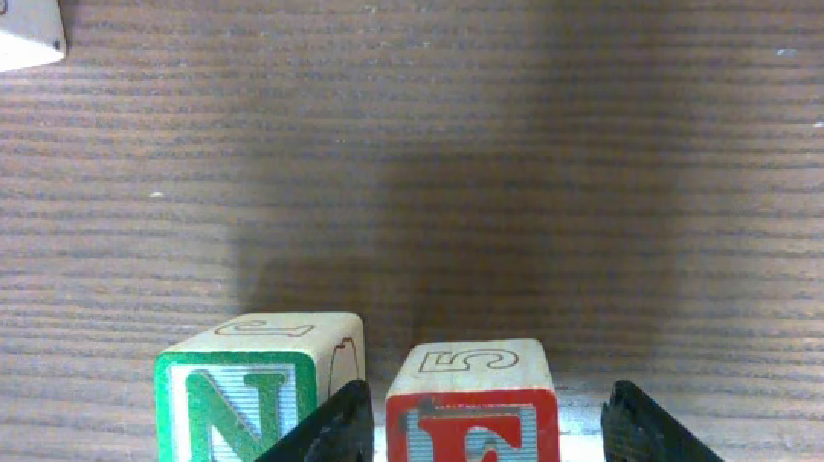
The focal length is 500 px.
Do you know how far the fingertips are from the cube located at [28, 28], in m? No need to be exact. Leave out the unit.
0.12

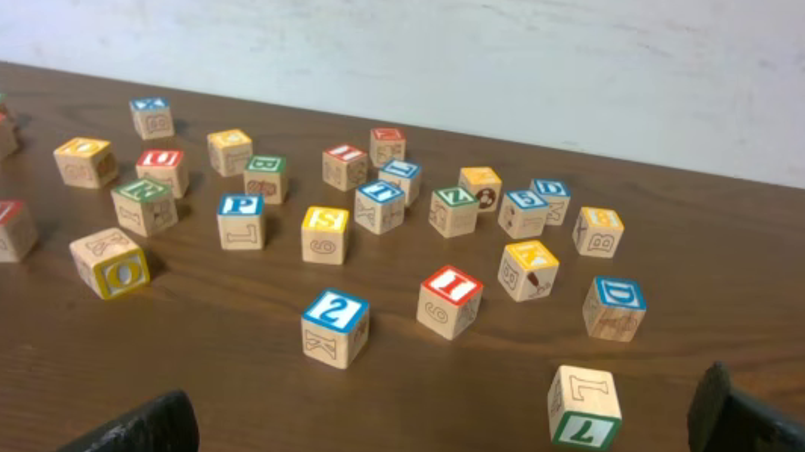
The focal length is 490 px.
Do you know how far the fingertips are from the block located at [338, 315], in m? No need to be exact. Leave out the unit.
0.19

